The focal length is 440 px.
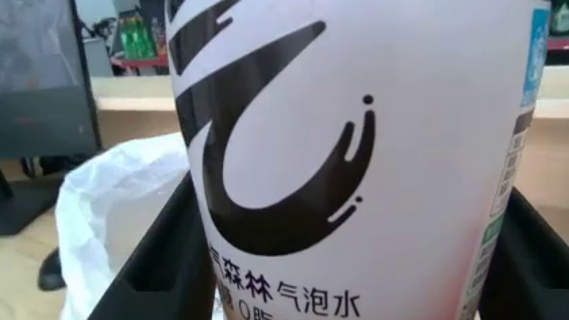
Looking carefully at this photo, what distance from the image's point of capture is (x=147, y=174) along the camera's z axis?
1.874 ft

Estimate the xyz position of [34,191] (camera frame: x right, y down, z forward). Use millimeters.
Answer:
(-458, 58, 828)

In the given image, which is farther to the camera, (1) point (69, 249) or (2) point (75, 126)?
(2) point (75, 126)

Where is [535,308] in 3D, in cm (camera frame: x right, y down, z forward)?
(4.4, 2.6, 7.3)

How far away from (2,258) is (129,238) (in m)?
0.229

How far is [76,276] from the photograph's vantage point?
444 mm

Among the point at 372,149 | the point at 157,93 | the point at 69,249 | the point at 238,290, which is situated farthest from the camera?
the point at 157,93

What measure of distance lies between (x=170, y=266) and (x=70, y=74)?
0.686 meters

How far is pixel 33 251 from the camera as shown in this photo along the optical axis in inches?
25.94

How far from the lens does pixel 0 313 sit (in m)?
0.535

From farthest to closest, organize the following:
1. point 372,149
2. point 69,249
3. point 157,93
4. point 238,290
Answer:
point 157,93 > point 69,249 > point 238,290 > point 372,149

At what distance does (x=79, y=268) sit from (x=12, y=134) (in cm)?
38.2

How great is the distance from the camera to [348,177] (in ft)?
0.210

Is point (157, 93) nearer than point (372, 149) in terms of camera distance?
No

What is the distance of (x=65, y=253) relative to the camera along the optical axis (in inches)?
18.08

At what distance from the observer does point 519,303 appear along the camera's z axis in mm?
79

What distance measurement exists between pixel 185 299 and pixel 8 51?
76.2 centimetres

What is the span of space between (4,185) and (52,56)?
0.277 meters

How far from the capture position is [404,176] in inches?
2.50

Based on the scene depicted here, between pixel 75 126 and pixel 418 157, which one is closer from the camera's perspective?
pixel 418 157

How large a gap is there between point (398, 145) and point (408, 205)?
10 millimetres

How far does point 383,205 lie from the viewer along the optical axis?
0.214ft

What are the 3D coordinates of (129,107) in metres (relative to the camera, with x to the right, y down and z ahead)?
(-0.236, -0.079, 0.685)
